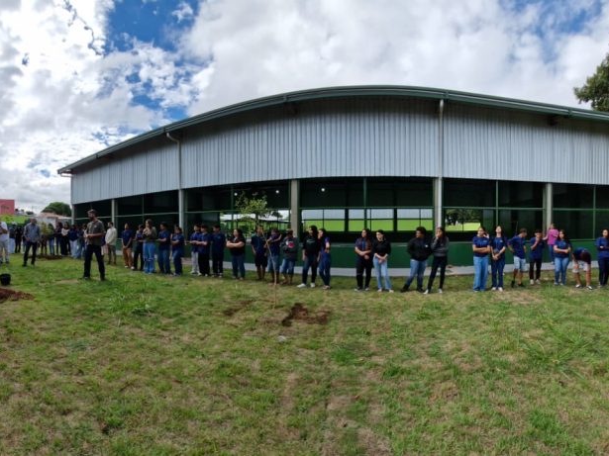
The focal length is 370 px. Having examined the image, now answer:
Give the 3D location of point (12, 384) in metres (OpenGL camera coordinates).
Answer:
(-2.97, -1.58, -3.33)

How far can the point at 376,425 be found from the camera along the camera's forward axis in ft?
11.7

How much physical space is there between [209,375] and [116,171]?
1763cm

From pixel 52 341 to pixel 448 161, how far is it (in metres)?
12.4

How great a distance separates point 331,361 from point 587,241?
15.4 meters

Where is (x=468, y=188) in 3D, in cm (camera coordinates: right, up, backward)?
(576, 145, -1442)

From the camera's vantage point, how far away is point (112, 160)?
18723mm

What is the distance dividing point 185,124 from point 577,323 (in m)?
12.9

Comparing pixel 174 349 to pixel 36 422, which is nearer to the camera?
pixel 36 422

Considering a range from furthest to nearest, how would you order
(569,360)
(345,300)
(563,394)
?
(345,300) > (569,360) > (563,394)

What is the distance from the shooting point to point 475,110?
13613 millimetres

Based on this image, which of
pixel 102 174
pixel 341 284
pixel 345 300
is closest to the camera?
pixel 345 300

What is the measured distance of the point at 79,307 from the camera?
612 centimetres

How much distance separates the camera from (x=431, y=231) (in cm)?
1338

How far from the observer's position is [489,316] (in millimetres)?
6939

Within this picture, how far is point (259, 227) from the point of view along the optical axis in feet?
31.3

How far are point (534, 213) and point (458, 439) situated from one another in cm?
1425

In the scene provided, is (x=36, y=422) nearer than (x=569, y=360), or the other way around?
(x=36, y=422)

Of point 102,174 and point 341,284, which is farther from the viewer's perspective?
point 102,174

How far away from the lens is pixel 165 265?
11224 mm

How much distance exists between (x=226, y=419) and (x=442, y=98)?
12.0 metres

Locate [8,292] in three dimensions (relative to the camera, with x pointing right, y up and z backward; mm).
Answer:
(-5996, -1295, -6638)

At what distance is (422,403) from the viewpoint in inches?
157
